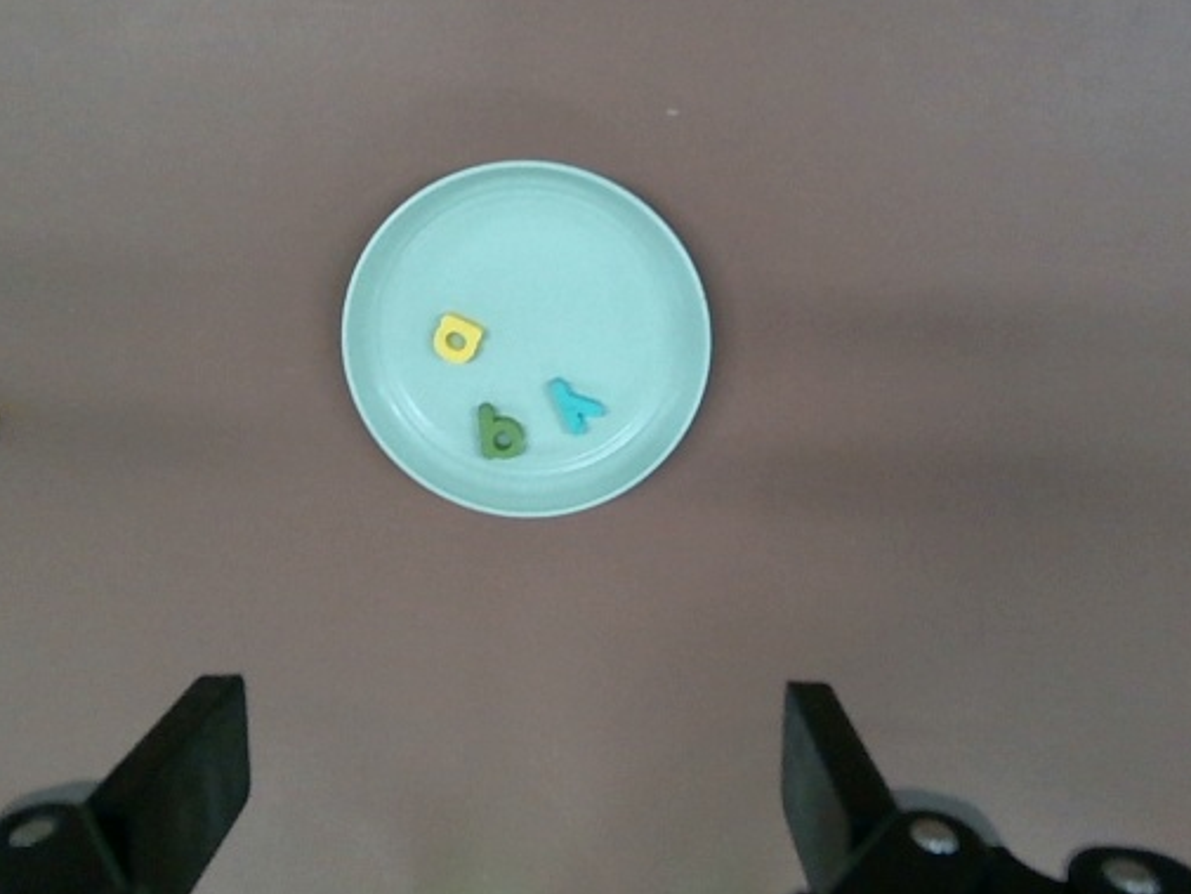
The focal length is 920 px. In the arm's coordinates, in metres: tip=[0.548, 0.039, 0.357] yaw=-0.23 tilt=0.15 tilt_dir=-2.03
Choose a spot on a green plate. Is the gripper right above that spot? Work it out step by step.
Green plate: pixel (531, 260)
Where the gripper would land: (579, 310)
Offset right in the image: about -0.025 m
Offset up in the image: about 0.028 m
Image right, in the arm's axes = (cos(yaw), sin(yaw)) = (cos(-0.23), sin(-0.23)) = (0.974, -0.228)
Image up, in the arm's axes = (-sin(yaw), cos(yaw)) = (0.228, 0.974)
Move = offset right * image right + offset up * image up = -0.025 * (0.974, -0.228) + 0.028 * (0.228, 0.974) = (-0.018, 0.033) m
New position = tip + move = (0.548, 0.039) + (-0.018, 0.033) = (0.530, 0.072) m
Length of the move = sqrt((-0.018)^2 + 0.033^2) = 0.038 m
Lined up (within 0.02 m)? 0.038 >= 0.02, so no
